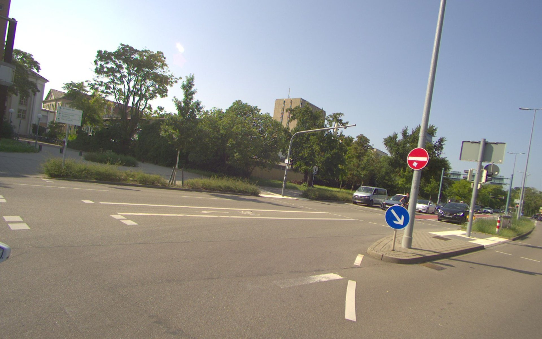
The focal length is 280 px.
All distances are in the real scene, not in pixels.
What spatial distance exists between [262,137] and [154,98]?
25.6 meters

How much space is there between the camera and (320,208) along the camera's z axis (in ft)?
57.6

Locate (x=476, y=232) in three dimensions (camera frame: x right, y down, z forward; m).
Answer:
(11.45, 2.99, 15.59)

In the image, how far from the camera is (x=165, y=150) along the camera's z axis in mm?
33865

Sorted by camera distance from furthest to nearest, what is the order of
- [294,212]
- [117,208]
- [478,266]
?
[294,212]
[117,208]
[478,266]

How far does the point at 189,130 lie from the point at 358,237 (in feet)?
39.6

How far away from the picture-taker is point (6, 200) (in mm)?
7112

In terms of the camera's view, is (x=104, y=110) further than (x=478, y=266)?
Yes

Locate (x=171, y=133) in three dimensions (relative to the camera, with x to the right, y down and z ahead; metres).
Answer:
(-6.10, -2.53, 16.91)

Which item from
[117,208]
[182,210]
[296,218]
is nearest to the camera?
[117,208]

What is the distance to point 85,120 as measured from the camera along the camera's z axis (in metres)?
47.3

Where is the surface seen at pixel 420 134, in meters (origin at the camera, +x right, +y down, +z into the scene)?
(38.28, -10.58, 72.00)

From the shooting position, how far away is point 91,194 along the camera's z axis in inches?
401

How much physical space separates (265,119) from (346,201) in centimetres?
1145

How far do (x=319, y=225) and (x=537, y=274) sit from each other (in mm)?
6132

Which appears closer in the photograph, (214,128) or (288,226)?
(288,226)

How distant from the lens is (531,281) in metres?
6.38

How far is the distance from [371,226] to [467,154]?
6299mm

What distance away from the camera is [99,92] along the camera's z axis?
47.2m

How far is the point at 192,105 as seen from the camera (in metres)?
17.8

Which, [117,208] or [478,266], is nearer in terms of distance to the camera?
[478,266]

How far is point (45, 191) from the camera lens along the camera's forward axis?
9.38 m

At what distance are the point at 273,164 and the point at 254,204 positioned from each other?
17.5m
